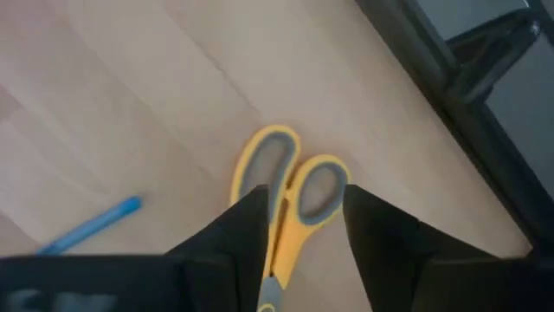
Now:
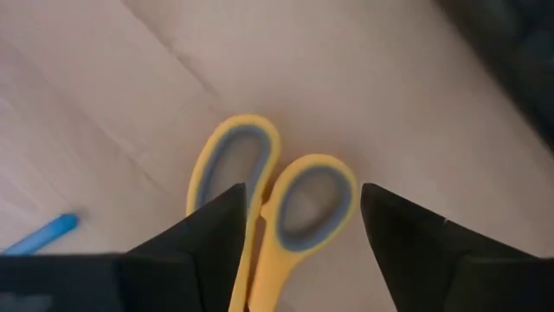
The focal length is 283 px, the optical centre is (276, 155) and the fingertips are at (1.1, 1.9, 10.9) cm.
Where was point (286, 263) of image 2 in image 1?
[302, 235]
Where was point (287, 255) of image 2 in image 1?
[303, 228]
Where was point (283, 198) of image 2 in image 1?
[301, 186]
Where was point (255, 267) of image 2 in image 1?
[279, 238]
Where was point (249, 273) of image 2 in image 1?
[275, 242]
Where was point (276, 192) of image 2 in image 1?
[296, 182]
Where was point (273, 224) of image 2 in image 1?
[293, 205]
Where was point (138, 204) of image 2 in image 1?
[191, 191]
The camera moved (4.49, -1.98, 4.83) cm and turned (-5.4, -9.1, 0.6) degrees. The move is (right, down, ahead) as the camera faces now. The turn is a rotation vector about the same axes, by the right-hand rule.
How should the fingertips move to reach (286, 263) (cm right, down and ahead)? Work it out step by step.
In image 1: (302, 235)
Lens distortion: small
With the camera's turn undone = (302, 235) rotated by (5.4, 9.1, -0.6) degrees = (348, 208)
Shift in x = 348 − 286 = 62 px
Pixels from centre = 348 − 276 = 72 px
Depth = (focal length × move right − pixels from centre × move ahead) / shift = (283 × 4.49 − 72 × 4.83) / 62 = (1270.67 − 347.76) / 62 = 922.91 / 62 = 14.9 cm
Right of the camera = (x − centre x) × depth / focal length = (286 − 276) × 14.9 / 283 = 0.5 cm
Down from the camera = (y − centre y) × depth / focal length = (263 − 155) × 14.9 / 283 = 5.7 cm
From the fingertips = (right, down, depth) − fingertips = (0.5, 5.7, 14.9) − (1.1, 1.9, 10.9) = (-0.6, 3.8, 4.0) cm
Would closing now pinch that exact spot? no
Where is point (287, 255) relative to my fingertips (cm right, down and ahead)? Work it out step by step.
In image 1: (303, 228)
Lens distortion: small
With the camera's turn undone = (303, 228) rotated by (5.4, 9.1, -0.6) degrees = (349, 201)
Shift in x = 349 − 287 = 62 px
Pixels from centre = 349 − 276 = 73 px
Depth = (focal length × move right − pixels from centre × move ahead) / shift = (283 × 4.49 − 73 × 4.83) / 62 = (1270.67 − 352.59) / 62 = 918.08 / 62 = 14.8 cm
Right of the camera = (x − centre x) × depth / focal length = (287 − 276) × 14.8 / 283 = 0.6 cm
Down from the camera = (y − centre y) × depth / focal length = (255 − 155) × 14.8 / 283 = 5.2 cm
From the fingertips = (right, down, depth) − fingertips = (0.6, 5.2, 14.8) − (1.1, 1.9, 10.9) = (-0.5, 3.3, 3.9) cm
Would closing now pinch that exact spot? no
